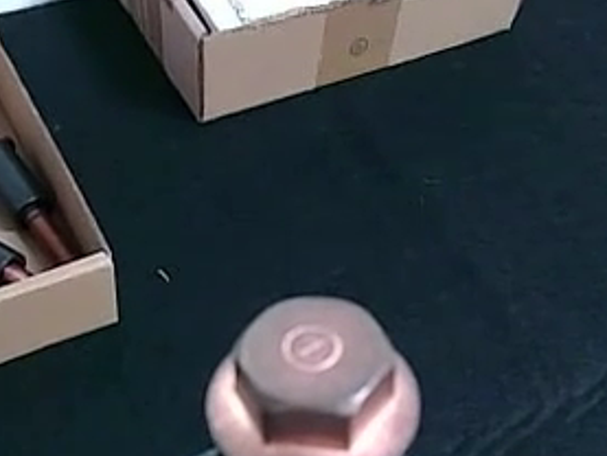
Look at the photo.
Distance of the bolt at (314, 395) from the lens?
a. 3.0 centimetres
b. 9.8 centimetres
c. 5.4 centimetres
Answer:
b. 9.8 centimetres
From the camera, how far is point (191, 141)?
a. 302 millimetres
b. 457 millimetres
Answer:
b. 457 millimetres
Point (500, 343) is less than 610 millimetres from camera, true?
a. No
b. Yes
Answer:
b. Yes
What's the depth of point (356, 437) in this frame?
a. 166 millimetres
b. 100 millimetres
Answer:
b. 100 millimetres
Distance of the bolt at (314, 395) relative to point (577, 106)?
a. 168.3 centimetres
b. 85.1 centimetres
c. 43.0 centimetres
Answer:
c. 43.0 centimetres
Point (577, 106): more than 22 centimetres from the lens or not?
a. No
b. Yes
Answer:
b. Yes
